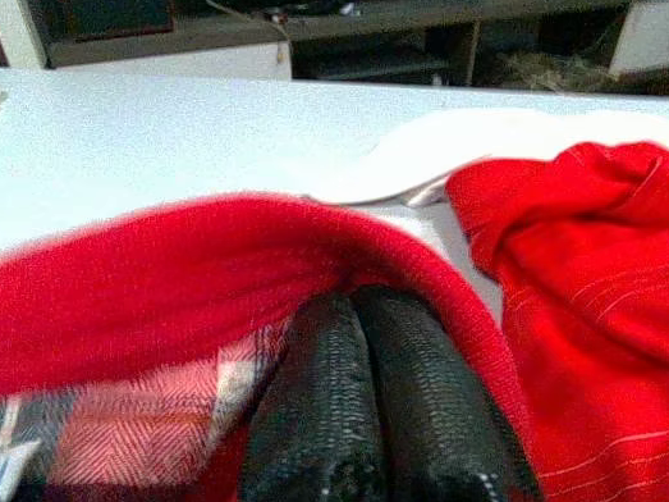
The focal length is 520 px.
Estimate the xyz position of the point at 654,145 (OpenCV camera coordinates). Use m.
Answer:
(0.186, -0.061, 0.306)

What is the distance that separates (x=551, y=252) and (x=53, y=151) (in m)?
0.440

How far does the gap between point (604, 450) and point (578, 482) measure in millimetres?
15

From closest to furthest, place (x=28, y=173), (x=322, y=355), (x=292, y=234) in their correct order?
(x=322, y=355) < (x=292, y=234) < (x=28, y=173)

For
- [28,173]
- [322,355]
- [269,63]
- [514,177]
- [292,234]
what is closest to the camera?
[322,355]

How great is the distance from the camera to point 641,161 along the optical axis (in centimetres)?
28.7

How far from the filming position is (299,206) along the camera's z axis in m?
0.089

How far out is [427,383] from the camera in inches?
2.45

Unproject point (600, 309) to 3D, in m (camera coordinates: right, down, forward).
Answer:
(0.112, 0.025, 0.220)

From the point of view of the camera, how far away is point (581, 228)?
26.8 centimetres

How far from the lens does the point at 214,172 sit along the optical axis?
0.435 metres

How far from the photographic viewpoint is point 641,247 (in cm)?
24.4

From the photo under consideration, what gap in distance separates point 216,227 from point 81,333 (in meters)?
0.031

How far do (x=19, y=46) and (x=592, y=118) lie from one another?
116.2cm

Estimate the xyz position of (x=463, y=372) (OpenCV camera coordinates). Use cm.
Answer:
(1.6, 1.5, 6.5)

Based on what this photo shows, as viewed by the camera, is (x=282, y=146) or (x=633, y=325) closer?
(x=633, y=325)

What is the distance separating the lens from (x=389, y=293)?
0.287ft

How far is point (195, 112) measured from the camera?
55.1cm

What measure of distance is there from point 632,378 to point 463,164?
0.197 m

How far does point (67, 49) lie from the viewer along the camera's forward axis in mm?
1112

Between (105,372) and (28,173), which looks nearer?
(105,372)
